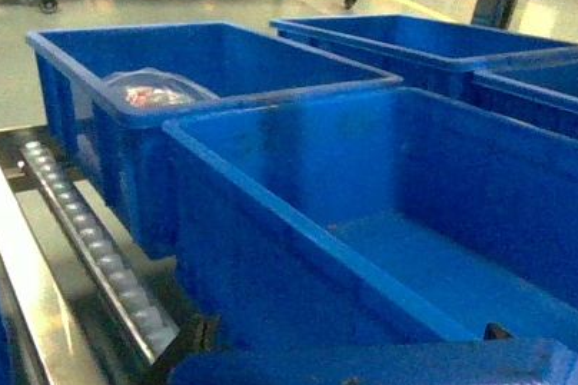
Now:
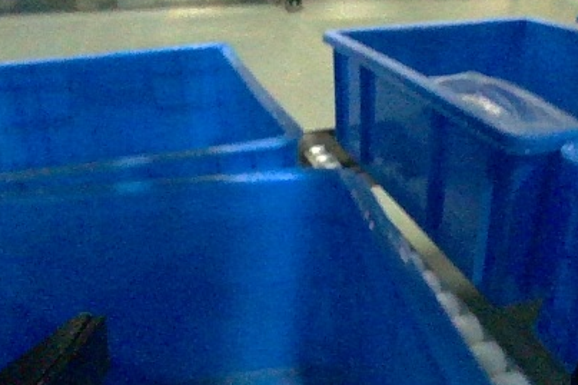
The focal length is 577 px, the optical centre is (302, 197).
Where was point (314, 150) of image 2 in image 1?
[30, 145]
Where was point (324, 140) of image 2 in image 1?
[41, 136]
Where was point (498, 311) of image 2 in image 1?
[162, 266]
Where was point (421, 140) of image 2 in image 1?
[94, 127]
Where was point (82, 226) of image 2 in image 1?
out of view
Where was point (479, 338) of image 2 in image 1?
[131, 286]
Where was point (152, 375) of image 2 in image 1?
out of view
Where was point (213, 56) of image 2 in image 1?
out of view
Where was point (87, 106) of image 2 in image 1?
out of view
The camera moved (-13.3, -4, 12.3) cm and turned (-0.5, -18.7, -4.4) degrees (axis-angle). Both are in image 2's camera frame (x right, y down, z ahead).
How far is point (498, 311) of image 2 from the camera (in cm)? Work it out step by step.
In image 1: (162, 266)
Lens distortion: small
Without the rotation = (162, 266) rotated by (0.5, 18.7, 4.4) degrees = (348, 256)
Disparity in x = 348 - 498 = -150 px
Pixels from centre = 348 - 302 = 46 px
Depth = (focal length * move right - pixels from centre * move ahead) / disparity = (577 * (-13.3) - 46 * 12.3) / (-150) = (-7674.1 - 565.8) / (-150) = -8239.9 / (-150) = 54.9 cm
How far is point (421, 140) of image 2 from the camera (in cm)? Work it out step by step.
In image 1: (94, 127)
Lens distortion: small
Without the rotation = (94, 127) rotated by (0.5, 18.7, 4.4) degrees = (296, 118)
Disparity in x = 296 - 421 = -125 px
Pixels from centre = 296 - 302 = -6 px
Depth = (focal length * move right - pixels from centre * move ahead) / disparity = (577 * (-13.3) - (-6) * 12.3) / (-125) = (-7674.1 - (-73.8)) / (-125) = -7600.3 / (-125) = 60.8 cm
